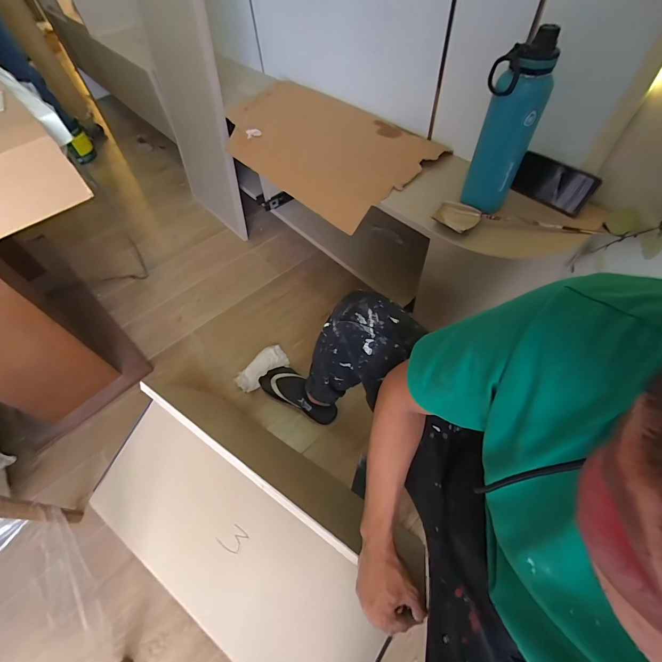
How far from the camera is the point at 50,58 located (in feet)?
6.168

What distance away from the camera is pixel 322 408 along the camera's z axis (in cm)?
93.2

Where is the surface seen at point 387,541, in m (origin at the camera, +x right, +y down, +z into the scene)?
(0.086, 0.318, 0.495)

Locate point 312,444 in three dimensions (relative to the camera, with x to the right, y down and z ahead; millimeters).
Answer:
(-53, 328, 946)

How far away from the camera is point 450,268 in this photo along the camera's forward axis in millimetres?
693

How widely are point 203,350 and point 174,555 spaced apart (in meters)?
0.637

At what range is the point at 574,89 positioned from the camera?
1.828ft

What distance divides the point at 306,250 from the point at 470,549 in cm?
121.2

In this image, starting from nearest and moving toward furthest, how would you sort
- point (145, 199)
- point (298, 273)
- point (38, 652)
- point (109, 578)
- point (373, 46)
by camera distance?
point (38, 652) < point (109, 578) < point (373, 46) < point (298, 273) < point (145, 199)

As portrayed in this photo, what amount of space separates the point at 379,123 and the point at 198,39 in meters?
0.579

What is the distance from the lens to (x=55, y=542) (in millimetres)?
732

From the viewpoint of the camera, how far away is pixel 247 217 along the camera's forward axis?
1370 millimetres

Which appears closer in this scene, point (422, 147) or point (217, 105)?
point (422, 147)

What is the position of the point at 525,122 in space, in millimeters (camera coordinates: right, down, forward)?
(338, -363, 571)

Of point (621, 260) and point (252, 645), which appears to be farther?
point (621, 260)

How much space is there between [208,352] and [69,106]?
208.9 cm

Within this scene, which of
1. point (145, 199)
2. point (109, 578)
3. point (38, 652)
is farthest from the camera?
point (145, 199)

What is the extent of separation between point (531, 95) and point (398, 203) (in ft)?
0.959

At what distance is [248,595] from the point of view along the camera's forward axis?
59.9 cm

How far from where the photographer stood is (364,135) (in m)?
0.868

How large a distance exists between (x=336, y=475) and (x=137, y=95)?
1820 mm

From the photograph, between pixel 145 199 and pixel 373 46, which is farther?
pixel 145 199

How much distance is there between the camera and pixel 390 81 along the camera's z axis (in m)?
1.151
